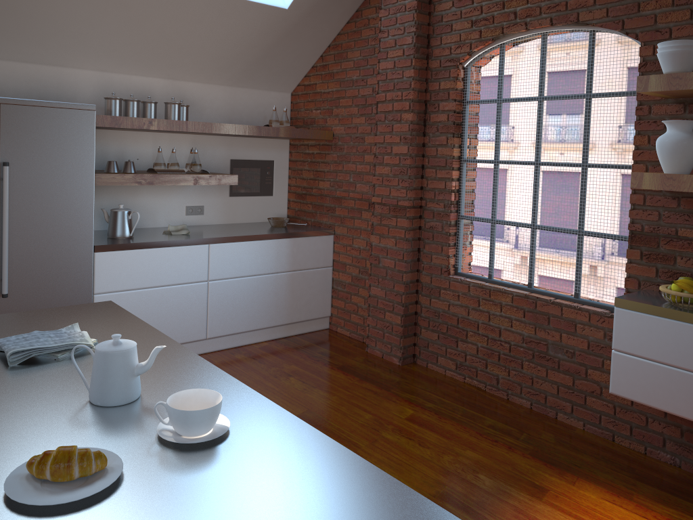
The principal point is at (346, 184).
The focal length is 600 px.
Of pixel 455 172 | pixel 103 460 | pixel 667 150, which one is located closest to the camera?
pixel 103 460

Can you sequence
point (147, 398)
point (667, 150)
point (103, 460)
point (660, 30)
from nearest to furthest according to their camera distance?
1. point (103, 460)
2. point (147, 398)
3. point (667, 150)
4. point (660, 30)

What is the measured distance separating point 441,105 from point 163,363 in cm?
297

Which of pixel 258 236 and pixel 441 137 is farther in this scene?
pixel 258 236

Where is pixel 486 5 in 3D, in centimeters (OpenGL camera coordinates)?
(92, 117, -389)

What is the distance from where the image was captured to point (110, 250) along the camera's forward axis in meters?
3.91

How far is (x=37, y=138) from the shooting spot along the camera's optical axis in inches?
141

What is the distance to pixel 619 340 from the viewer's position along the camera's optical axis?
2.88 meters

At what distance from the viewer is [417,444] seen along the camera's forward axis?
3.14 m

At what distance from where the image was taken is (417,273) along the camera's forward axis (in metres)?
4.36

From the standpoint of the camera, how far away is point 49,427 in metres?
1.28

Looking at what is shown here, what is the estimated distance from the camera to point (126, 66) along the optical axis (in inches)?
178

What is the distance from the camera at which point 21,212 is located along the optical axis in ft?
11.7

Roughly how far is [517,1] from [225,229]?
2809 mm

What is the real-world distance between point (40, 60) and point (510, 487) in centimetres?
396

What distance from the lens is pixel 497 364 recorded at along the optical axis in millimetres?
3845

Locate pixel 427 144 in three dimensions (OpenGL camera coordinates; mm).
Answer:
(585, 293, -4306)

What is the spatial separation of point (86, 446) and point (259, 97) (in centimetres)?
439

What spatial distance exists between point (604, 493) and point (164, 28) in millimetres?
3913

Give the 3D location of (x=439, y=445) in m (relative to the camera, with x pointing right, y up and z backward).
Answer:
(0.49, -1.37, -3.13)

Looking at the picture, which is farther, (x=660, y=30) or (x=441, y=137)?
(x=441, y=137)

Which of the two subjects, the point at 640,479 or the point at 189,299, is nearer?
the point at 640,479

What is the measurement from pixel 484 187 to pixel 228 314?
14.2 feet
